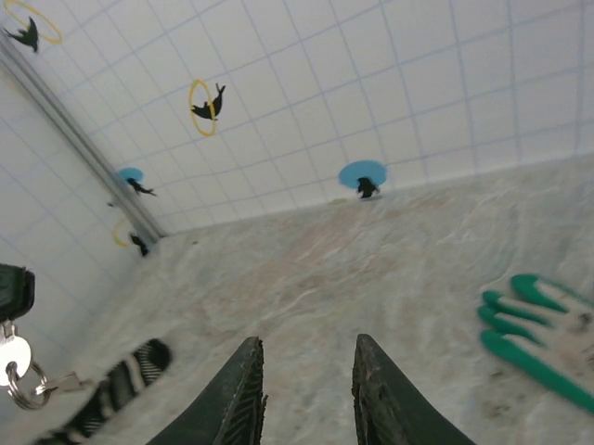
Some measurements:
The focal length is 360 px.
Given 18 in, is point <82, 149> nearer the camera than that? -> No.
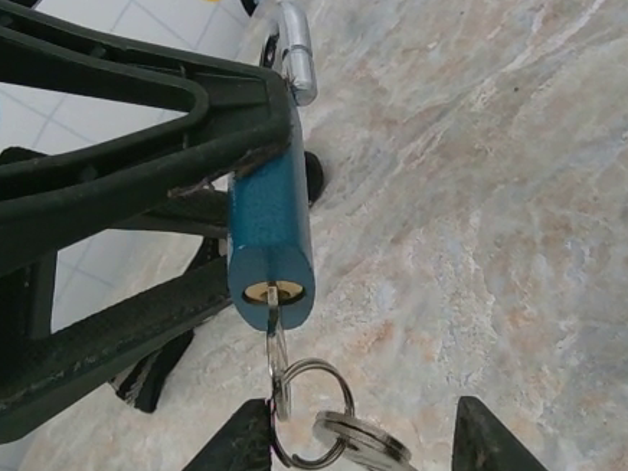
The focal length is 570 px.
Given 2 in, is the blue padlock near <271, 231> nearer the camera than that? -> No.
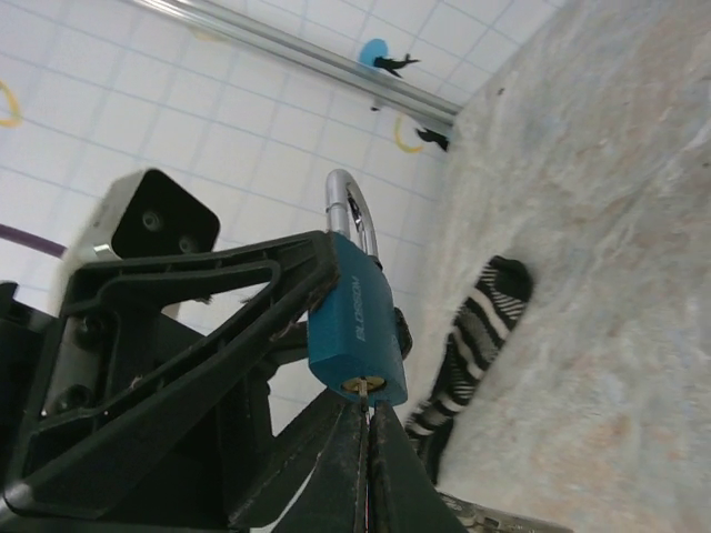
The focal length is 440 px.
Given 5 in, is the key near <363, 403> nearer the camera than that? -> Yes.
